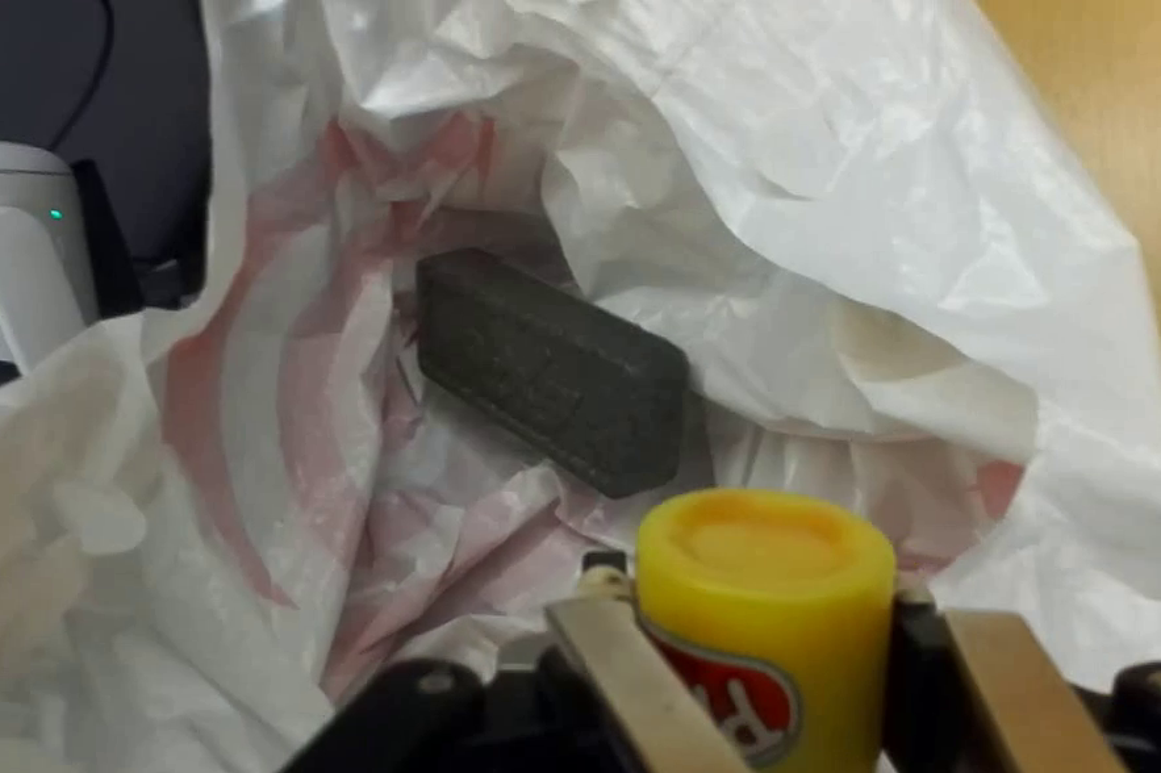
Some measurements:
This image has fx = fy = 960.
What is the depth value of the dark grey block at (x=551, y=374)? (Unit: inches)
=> Somewhere near 13.0 inches.
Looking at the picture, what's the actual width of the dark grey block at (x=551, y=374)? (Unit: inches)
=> Roughly 2.2 inches.
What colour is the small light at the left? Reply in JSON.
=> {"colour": "green"}
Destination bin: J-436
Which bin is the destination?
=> Bin J-436
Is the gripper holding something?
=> Yes, it is.
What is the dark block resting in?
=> It is resting in a crumpled white plastic bag with red markings.
